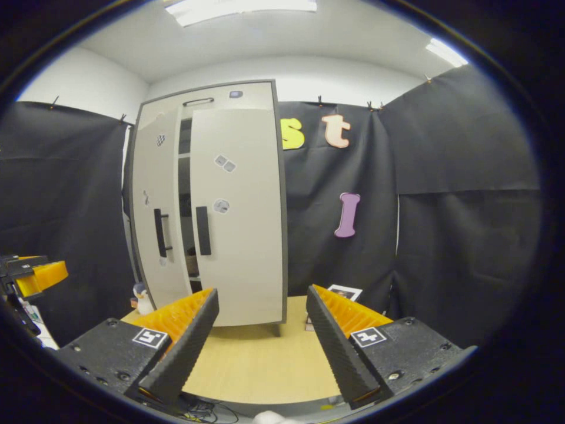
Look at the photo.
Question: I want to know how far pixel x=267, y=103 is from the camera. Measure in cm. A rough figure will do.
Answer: 52cm.

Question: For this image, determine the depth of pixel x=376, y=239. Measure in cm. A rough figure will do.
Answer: 109cm.

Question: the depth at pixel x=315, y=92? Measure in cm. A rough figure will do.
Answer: 112cm.

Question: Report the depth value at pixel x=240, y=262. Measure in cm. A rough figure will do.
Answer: 49cm.

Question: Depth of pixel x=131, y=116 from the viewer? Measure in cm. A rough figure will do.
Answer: 109cm.

